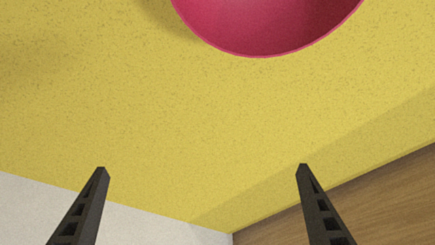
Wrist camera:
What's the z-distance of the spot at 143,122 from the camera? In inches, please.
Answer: 17.5 in.
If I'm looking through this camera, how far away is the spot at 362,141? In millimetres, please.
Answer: 499 mm.
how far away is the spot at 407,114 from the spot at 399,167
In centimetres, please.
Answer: 16.4 cm.
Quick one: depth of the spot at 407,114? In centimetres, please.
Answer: 44.9 cm.
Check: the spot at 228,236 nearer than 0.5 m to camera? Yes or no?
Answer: No.
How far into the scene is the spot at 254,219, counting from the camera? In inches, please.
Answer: 29.5 in.
